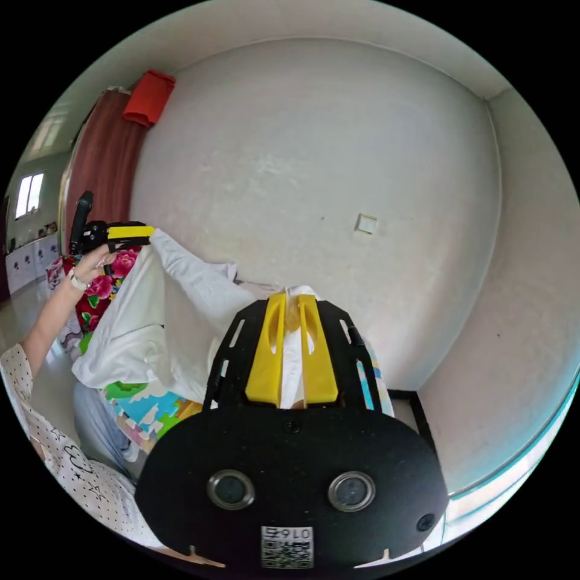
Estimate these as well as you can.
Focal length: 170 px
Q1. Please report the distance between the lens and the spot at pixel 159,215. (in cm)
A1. 120.7 centimetres

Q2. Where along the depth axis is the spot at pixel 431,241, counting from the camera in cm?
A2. 103.5 centimetres

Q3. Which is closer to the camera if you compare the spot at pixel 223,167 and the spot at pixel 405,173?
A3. the spot at pixel 405,173

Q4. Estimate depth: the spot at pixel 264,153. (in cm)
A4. 97.1 centimetres

